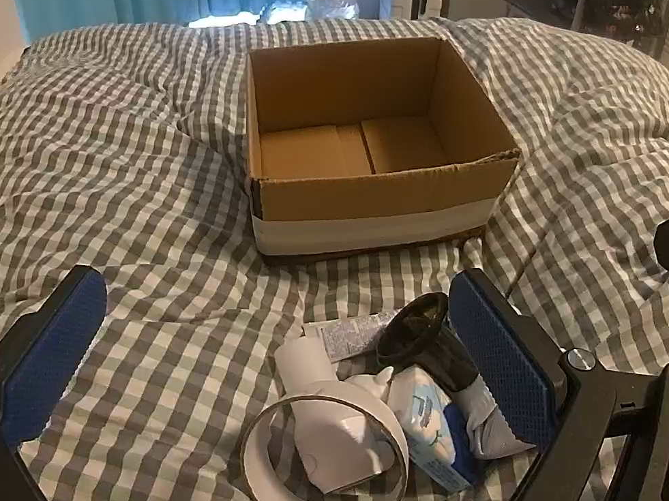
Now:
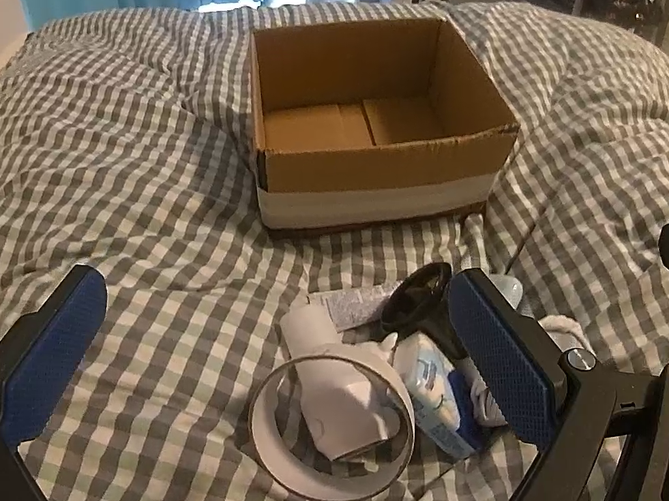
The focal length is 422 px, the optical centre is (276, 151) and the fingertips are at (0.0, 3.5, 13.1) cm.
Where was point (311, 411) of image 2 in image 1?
[304, 447]
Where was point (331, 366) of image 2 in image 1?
[324, 405]
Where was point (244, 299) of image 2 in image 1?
[238, 330]
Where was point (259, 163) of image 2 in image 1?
[253, 191]
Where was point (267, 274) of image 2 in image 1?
[262, 303]
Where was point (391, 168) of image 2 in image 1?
[388, 196]
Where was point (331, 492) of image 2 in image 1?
out of view
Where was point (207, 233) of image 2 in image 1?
[201, 261]
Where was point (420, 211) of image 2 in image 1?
[419, 237]
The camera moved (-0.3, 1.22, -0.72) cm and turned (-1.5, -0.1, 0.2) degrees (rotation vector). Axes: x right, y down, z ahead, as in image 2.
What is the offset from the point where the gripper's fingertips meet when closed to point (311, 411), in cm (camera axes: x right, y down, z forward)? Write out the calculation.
In image 1: (304, 447)
Lens distortion: too large to triangulate
Depth by eye ~ 20.2 cm
Right of the camera ~ 1.9 cm
Down from the camera ~ 14.5 cm
From the fingertips = (right, down, depth) - fingertips = (1.9, 14.5, 20.2) - (0.0, 3.5, 13.1) = (1.9, 11.0, 7.1) cm
Would closing now pinch that exact spot? no
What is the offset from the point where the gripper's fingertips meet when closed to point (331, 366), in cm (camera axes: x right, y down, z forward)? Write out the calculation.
In image 1: (324, 405)
Lens distortion: too large to triangulate
Depth by eye ~ 22.3 cm
Right of the camera ~ 3.2 cm
Down from the camera ~ 12.6 cm
From the fingertips = (right, down, depth) - fingertips = (3.2, 12.6, 22.3) - (0.0, 3.5, 13.1) = (3.2, 9.1, 9.2) cm
Would closing now pinch that exact spot? no
